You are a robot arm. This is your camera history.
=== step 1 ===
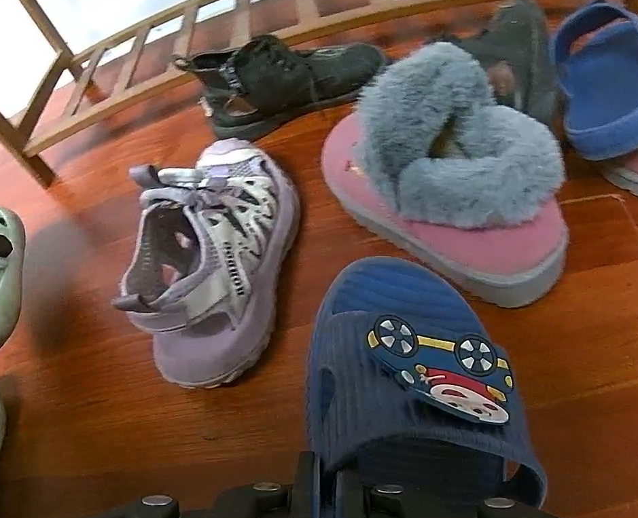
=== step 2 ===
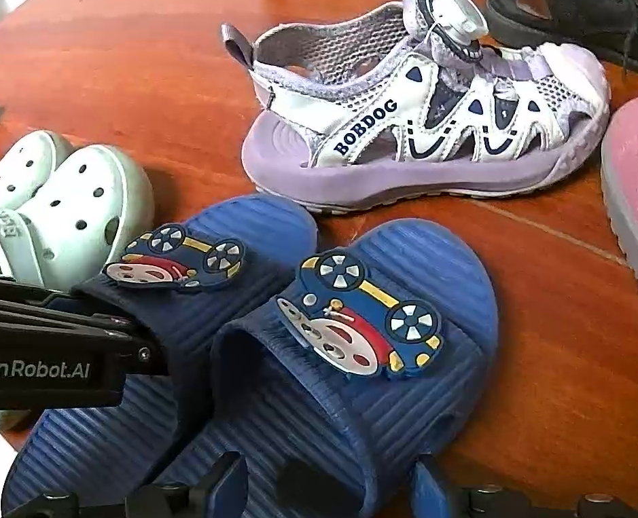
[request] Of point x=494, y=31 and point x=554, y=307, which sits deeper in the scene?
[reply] Point x=494, y=31.
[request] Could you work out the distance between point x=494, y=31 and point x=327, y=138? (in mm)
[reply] Approximately 171mm.
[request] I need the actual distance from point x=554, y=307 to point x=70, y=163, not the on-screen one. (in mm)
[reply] Around 263mm.
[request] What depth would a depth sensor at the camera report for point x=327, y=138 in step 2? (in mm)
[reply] Its depth is about 227mm.
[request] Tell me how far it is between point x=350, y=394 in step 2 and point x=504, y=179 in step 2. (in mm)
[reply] About 136mm, straight-line.
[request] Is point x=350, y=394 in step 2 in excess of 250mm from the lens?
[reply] nope
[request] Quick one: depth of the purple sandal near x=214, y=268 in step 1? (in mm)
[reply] 286mm or so.
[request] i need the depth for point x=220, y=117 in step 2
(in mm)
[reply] Around 319mm.
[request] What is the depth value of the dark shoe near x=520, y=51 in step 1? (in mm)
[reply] About 322mm.
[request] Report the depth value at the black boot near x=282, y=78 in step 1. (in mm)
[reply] Depth: 399mm.
